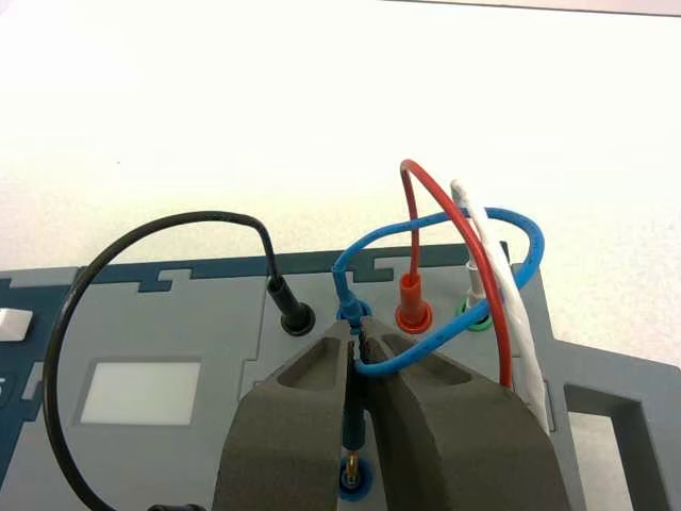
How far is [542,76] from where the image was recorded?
343 mm

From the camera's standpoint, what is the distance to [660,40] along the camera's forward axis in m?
0.34

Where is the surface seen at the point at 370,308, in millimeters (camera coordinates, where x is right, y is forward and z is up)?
(12, 182, -21)

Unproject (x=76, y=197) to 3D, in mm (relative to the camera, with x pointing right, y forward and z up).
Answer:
(-220, 369, 48)

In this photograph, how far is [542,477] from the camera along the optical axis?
0.07 meters

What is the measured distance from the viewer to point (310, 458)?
70 mm

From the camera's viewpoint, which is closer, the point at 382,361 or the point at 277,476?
the point at 277,476

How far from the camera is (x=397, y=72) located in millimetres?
372

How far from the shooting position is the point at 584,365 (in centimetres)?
15.7

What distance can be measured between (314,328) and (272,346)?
0.02m

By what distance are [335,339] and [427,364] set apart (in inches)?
1.06

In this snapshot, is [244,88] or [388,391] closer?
[388,391]

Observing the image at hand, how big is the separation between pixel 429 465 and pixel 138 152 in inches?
14.89

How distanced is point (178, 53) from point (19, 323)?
33.6cm

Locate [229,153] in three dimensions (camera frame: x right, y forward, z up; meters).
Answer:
(-0.089, 0.361, 0.082)

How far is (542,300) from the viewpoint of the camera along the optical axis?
172mm

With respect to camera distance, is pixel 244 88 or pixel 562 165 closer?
pixel 562 165

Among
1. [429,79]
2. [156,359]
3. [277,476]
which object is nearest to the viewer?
[277,476]

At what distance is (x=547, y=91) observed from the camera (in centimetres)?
33.5

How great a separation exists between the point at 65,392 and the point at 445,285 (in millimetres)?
164

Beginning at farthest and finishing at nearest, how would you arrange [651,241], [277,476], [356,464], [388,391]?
1. [651,241]
2. [356,464]
3. [388,391]
4. [277,476]

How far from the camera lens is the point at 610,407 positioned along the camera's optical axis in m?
0.16

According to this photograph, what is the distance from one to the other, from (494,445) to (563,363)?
0.10 meters
